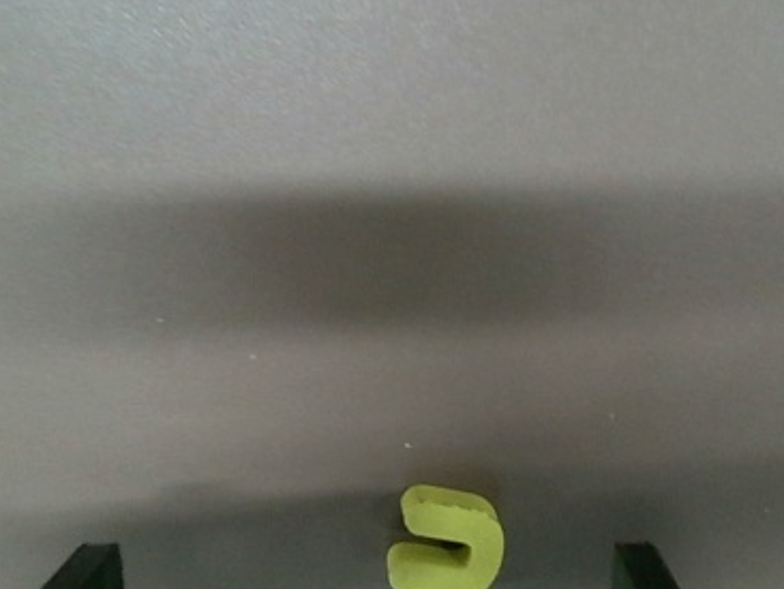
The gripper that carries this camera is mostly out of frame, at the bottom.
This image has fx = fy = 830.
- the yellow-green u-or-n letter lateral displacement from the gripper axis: Right 15 mm
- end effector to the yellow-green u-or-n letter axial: 26 mm
